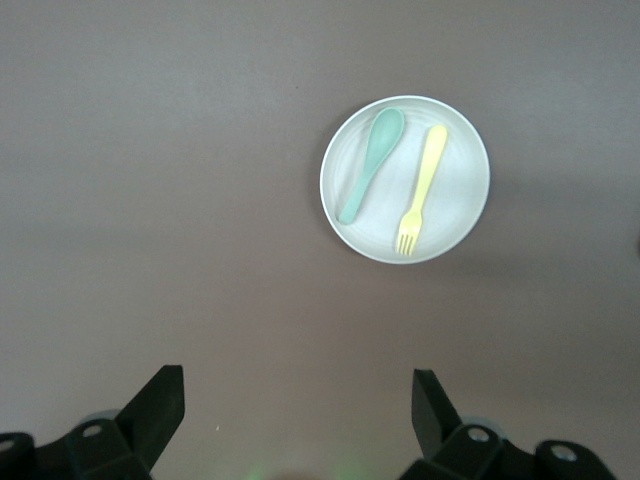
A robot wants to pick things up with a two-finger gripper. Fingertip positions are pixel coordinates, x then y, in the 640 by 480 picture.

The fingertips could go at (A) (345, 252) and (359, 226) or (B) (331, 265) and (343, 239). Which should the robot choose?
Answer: A

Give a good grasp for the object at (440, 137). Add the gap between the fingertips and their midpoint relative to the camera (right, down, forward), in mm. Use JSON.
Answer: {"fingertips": [[401, 184], [439, 198]], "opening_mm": 51, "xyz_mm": [121, -65, 480]}

